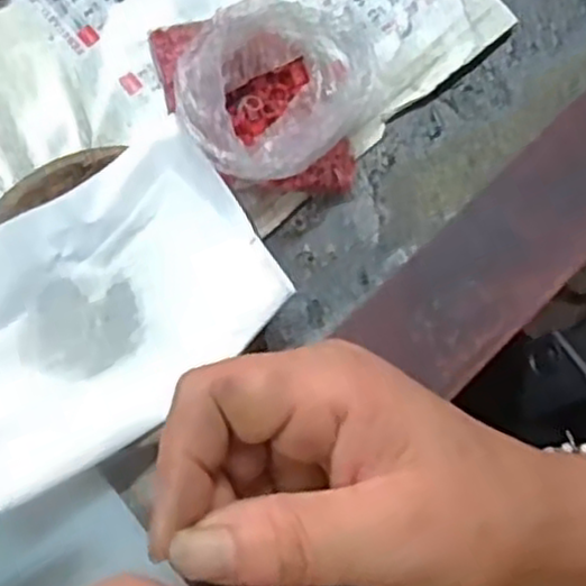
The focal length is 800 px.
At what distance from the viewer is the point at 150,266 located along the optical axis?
0.306 metres

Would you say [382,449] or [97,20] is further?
[97,20]

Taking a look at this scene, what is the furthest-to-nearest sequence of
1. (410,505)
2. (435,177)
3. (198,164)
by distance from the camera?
(435,177)
(198,164)
(410,505)

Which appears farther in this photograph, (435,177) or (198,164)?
(435,177)

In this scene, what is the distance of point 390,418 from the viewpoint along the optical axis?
0.222 meters

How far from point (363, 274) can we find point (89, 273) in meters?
0.109

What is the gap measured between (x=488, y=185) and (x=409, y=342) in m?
0.075

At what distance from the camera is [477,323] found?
327mm

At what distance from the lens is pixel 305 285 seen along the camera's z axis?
12.77 inches

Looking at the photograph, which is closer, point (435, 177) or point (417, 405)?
point (417, 405)

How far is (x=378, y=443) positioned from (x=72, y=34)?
216 millimetres

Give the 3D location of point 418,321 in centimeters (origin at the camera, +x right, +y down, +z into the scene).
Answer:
(4.8, 1.0, 32.5)

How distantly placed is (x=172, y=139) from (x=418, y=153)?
0.347 ft

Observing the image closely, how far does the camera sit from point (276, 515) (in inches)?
8.32

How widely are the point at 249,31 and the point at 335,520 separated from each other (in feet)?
0.617

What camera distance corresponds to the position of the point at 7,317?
0.965 ft

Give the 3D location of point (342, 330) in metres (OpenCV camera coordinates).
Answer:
(0.019, 0.014, 0.320)

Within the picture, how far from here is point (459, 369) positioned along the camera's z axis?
32.4 centimetres

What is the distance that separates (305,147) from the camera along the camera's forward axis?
0.302 metres

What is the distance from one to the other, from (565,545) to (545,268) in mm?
122

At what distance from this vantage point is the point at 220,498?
0.753 feet

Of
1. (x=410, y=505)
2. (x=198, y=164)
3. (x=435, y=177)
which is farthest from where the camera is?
(x=435, y=177)

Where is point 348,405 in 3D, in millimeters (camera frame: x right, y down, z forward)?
(14, 29, 220)
